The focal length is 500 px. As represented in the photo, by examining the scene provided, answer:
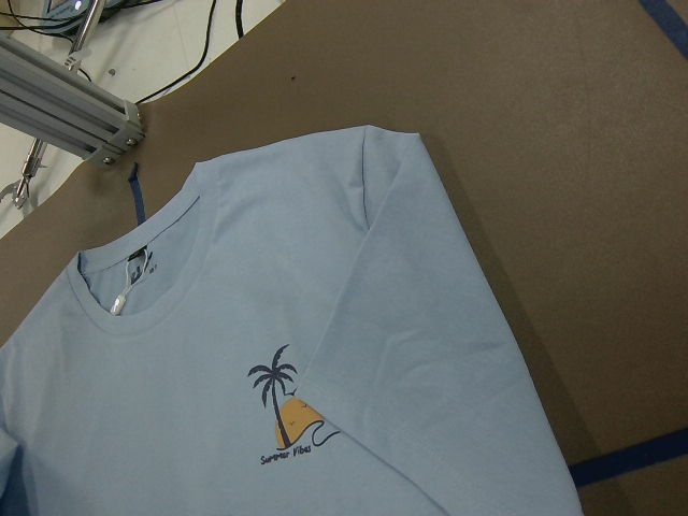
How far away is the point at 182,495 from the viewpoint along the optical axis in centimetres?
34.9

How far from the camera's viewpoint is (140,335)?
41.0cm

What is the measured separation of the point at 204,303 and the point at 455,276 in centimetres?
19.8

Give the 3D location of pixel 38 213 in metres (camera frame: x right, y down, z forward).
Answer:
(-0.336, -0.047, 0.542)

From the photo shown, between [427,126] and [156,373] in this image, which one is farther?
[156,373]

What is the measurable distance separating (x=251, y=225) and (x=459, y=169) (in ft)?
0.53

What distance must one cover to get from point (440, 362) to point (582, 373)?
0.07 meters

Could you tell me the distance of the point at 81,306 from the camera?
461 millimetres

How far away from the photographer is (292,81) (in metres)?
0.40

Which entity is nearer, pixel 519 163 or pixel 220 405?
pixel 519 163

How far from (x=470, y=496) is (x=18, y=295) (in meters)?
0.50

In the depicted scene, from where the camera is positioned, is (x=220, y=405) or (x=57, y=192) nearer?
(x=220, y=405)

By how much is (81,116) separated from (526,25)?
1.181 ft

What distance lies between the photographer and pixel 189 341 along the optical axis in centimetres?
38.1

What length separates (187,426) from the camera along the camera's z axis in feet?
1.19

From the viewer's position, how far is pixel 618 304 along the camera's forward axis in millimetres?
243

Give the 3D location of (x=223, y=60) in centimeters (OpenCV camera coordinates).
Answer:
(-11.0, -17.5, 44.5)

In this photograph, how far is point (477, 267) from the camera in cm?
28.0

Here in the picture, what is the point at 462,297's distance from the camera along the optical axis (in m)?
0.28

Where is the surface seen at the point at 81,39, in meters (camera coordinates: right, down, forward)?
(-0.382, -0.314, 0.715)

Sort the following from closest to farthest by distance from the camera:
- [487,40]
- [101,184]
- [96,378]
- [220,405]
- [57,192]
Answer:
1. [487,40]
2. [220,405]
3. [96,378]
4. [101,184]
5. [57,192]

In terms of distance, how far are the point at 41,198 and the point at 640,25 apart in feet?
2.56

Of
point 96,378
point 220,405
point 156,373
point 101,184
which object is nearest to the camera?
point 220,405
